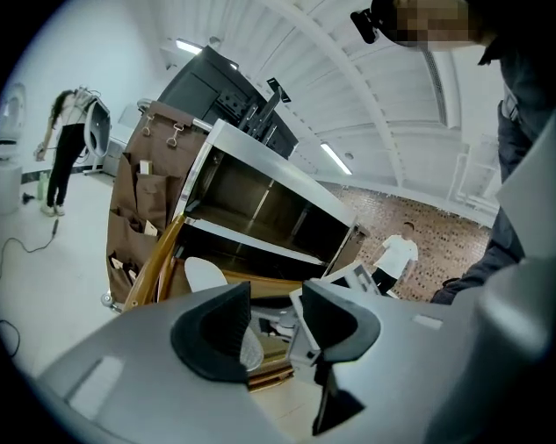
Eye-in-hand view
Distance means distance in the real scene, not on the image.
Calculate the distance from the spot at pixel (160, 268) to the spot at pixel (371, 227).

My estimate is 11.9 feet.

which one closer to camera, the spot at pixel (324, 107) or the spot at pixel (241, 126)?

I'd say the spot at pixel (241, 126).

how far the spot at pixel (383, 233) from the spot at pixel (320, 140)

Estimated: 8.9 feet.

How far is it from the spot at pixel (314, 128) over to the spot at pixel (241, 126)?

Around 8.9 feet, point to point.

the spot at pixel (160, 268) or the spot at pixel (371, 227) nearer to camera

Going with the spot at pixel (160, 268).

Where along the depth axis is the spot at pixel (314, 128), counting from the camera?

8.7 feet from the camera.

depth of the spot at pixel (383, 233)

The camera is 8.4 feet from the spot at pixel (383, 233).

